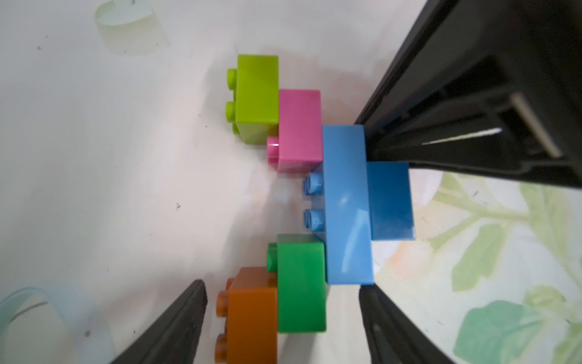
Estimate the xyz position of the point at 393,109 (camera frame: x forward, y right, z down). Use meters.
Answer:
(0.077, 0.041, -0.023)

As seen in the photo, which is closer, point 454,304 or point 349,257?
point 349,257

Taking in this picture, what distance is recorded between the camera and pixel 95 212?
4.59 inches

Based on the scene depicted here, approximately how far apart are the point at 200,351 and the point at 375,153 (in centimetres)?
13.5

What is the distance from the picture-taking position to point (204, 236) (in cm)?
11.7

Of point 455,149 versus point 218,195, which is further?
point 218,195

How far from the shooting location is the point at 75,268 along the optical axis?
112 mm

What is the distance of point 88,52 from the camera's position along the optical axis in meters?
0.130

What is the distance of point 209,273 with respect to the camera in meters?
0.115

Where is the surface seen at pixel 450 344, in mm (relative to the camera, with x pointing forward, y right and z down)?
(115, 93, 89)

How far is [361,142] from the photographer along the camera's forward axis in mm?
96

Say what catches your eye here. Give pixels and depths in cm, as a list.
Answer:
- pink brick (299, 129): 9.9 cm
- green brick (300, 284): 8.7 cm
- brown brick (252, 314): 8.3 cm
- light-blue brick (346, 205): 9.1 cm
- lime brick (256, 94): 10.1 cm
- dark-blue brick (390, 202): 9.3 cm

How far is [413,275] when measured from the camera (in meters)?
0.119

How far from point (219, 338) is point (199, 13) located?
177 millimetres

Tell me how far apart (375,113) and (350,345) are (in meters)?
0.115

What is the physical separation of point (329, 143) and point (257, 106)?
3.9 centimetres

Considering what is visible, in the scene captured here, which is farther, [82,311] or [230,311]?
[82,311]

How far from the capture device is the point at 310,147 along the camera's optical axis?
0.098 m
